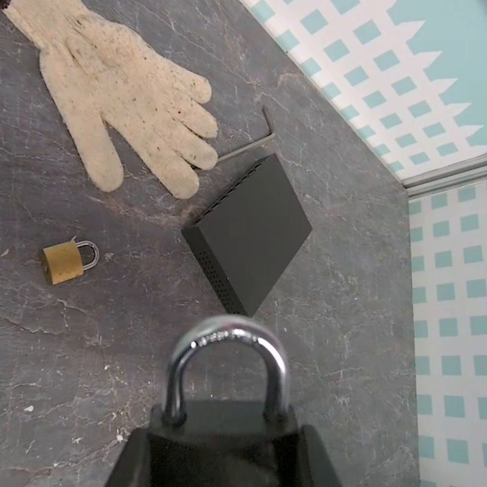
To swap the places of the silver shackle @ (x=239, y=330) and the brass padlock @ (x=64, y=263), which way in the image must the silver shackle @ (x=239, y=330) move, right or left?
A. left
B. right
A. left
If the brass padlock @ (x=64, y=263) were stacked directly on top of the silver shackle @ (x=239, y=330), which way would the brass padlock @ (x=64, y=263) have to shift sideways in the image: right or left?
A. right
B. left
A. right
